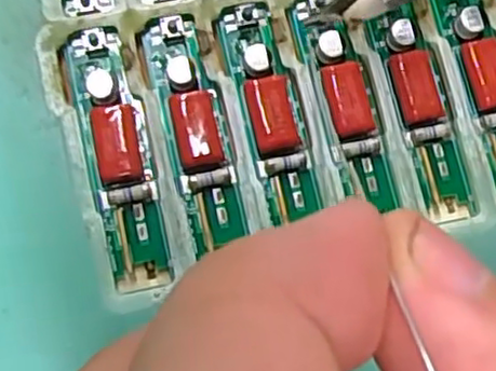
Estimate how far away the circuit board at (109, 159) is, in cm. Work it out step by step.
Edge pixels: (87, 29), (153, 288)
Physical size ≈ 5.6 cm
Size in pixels = √((153 − 87)² + (288 − 29)²) = 267 px
Focal length ≈ 720 px
Distance = focal length × physical size ÷ size in pixels = 720 × 5.6 ÷ 267 = 15.1 cm
